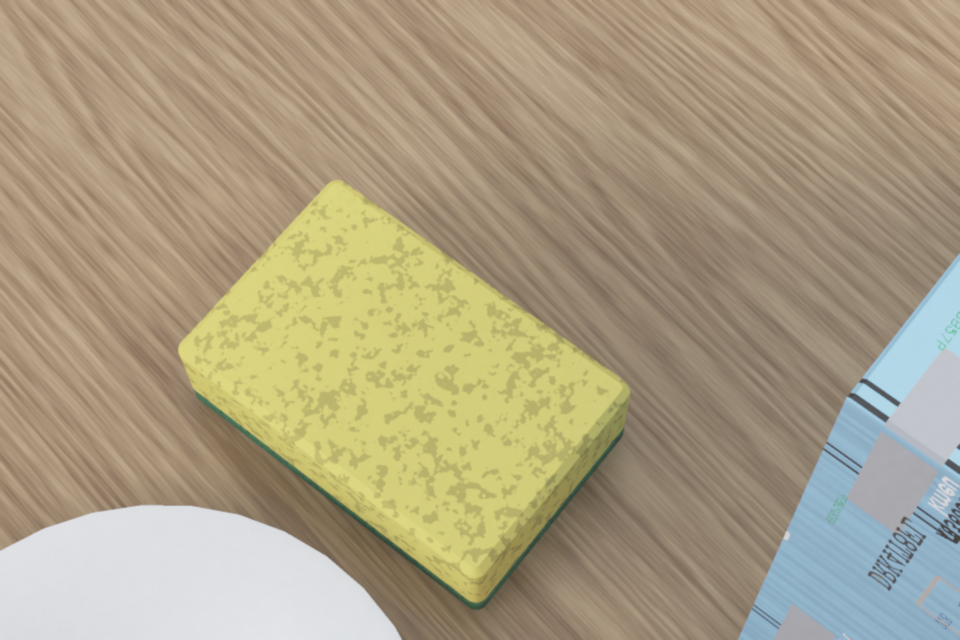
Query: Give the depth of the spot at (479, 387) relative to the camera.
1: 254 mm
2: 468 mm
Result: 2
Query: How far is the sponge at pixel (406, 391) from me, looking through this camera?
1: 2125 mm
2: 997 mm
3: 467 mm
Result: 3
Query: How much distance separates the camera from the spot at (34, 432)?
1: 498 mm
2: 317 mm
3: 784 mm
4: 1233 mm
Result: 1
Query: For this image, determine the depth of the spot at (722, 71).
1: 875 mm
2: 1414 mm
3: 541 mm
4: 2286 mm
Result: 3
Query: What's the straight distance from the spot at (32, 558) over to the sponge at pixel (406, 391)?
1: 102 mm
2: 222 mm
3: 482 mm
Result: 1
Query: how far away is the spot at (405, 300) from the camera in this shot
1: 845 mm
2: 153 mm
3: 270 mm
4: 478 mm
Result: 4
